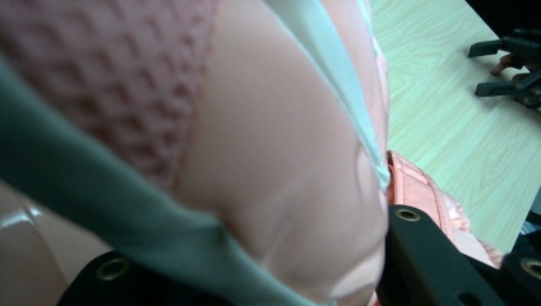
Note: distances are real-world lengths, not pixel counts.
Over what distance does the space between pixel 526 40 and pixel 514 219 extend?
11.03 inches

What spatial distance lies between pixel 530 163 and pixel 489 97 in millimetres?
114

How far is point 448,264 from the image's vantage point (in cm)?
6.0

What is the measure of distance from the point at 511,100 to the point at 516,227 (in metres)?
0.24

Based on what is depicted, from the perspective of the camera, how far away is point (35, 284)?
16.4cm

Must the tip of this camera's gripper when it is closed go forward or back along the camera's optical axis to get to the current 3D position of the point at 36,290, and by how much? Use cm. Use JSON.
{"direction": "forward", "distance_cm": 5.0}

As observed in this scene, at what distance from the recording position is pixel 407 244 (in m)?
0.07

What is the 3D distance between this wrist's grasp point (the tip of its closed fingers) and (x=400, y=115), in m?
0.28

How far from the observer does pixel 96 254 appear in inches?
7.07

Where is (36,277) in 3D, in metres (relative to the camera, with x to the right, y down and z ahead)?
(-0.141, 0.075, 0.165)

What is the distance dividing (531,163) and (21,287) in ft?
1.93

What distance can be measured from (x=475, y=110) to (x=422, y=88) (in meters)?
0.10

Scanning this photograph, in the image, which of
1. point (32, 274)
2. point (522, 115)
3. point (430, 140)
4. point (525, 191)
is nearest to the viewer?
point (32, 274)

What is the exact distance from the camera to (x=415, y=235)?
70 mm

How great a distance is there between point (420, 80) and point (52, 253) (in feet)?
1.44

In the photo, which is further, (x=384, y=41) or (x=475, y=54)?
(x=475, y=54)

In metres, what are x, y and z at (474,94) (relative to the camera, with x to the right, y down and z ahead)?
(0.314, -0.090, 0.424)

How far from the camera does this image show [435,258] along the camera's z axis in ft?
0.20

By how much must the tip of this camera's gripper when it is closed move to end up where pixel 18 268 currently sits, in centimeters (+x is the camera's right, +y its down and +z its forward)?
(-15.9, 6.1, 5.0)

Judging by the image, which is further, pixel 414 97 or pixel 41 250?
pixel 414 97

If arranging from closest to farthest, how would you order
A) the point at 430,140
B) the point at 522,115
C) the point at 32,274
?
the point at 32,274 → the point at 430,140 → the point at 522,115

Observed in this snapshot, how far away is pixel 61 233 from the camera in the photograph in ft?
0.58

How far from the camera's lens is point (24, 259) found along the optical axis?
166 millimetres

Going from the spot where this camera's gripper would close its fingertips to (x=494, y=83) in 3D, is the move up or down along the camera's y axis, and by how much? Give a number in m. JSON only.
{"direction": "up", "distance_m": 0.109}

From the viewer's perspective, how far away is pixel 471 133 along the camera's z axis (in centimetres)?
38.2

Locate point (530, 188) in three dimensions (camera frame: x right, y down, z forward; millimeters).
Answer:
(361, 49, 383)

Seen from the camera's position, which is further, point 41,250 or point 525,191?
point 525,191
